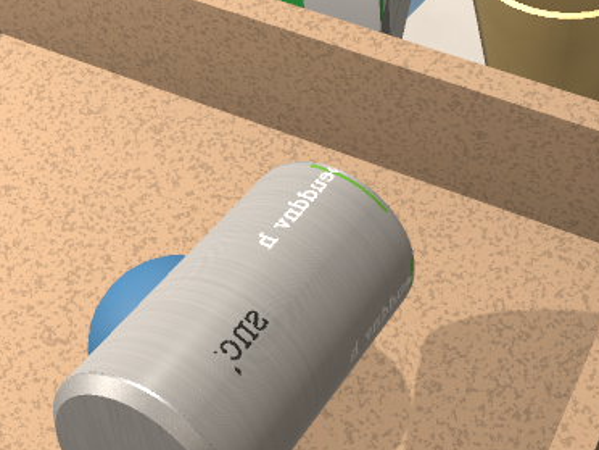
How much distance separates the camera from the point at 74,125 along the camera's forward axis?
1.988 ft

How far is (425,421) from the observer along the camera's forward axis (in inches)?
20.06

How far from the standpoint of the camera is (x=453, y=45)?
616 mm

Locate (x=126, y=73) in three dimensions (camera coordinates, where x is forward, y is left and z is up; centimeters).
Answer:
(61.6, 8.0, 7.0)

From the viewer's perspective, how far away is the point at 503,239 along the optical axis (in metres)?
0.552

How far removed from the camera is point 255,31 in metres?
0.541

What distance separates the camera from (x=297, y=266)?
417 millimetres

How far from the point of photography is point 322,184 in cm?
44.3

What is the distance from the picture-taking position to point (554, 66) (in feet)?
1.775

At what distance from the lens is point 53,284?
559 millimetres

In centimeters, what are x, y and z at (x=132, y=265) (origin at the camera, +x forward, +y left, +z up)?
(56.1, 7.0, -1.7)

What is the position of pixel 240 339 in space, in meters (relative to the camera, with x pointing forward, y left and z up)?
(0.394, 0.017, -0.034)
